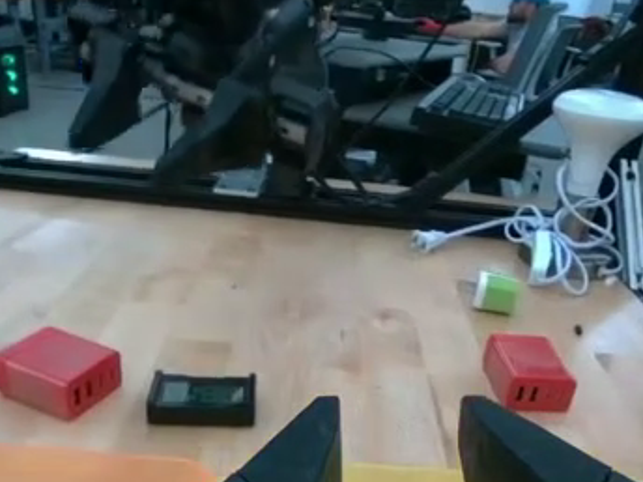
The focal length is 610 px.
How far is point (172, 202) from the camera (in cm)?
68.3
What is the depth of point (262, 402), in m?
0.381
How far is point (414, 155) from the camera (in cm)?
90.8
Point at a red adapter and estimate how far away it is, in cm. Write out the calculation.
Pixel: (57, 370)
Edges: (0, 350), (110, 392)
Apparent size = √((110 − 0)² + (392 − 350)²) = 118 px
Real size ≈ 6.6 cm
Depth = focal length × real size / apparent size = 610 × 6.6 / 118 = 34.1 cm
